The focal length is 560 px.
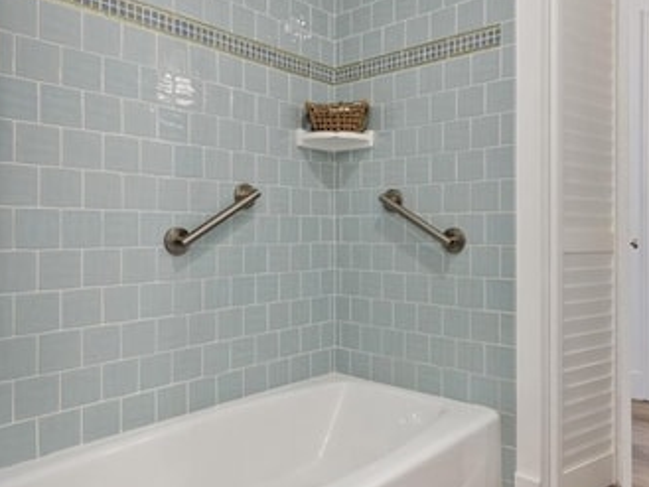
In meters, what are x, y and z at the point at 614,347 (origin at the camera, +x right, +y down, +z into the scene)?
(1.12, 0.40, 2.11)

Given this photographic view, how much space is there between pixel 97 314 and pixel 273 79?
3.60 ft

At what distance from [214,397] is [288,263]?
592mm

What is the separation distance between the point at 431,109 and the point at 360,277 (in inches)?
29.9

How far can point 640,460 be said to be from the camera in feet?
8.01

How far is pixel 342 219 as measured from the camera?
8.16ft

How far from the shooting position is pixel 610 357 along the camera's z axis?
6.88 feet

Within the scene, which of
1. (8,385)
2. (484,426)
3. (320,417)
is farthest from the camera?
(320,417)

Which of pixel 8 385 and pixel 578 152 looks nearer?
pixel 8 385

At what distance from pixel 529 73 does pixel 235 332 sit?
1404 mm

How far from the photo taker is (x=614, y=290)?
2.10m

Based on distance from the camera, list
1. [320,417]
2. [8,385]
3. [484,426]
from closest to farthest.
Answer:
[8,385] → [484,426] → [320,417]

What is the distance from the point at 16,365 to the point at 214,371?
2.15 ft

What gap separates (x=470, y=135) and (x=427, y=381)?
962mm

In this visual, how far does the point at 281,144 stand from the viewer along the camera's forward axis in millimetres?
2278

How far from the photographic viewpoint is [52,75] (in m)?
1.65

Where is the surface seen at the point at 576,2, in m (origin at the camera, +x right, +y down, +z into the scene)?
(0.92, -0.87, 1.97)

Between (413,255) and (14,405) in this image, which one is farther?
(413,255)

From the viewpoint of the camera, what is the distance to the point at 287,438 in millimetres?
2145

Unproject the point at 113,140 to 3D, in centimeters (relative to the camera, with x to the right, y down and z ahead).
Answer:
(-64, -32, 178)

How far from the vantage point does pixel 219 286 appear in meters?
2.09

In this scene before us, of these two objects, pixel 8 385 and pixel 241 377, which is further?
pixel 241 377

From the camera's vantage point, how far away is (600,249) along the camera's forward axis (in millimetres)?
2051
